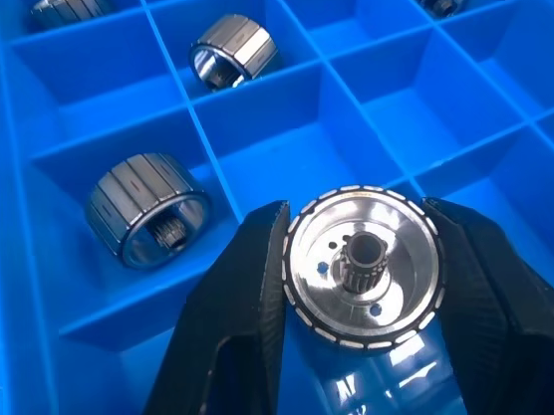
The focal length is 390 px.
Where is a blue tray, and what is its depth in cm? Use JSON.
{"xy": [491, 108], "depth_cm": 14.5}
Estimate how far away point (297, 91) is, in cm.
15.1
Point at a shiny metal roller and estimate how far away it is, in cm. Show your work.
Location: (148, 206)
Endpoints: (106, 244), (189, 173)
Span in pixels = √((189 − 106)² + (244 − 173)²) = 109 px
Physical span ≈ 3.3 cm
Depth = focal length × physical span / span in pixels = 390 × 3.3 / 109 = 11.8 cm
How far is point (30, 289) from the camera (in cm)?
9.0
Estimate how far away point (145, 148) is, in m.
0.138
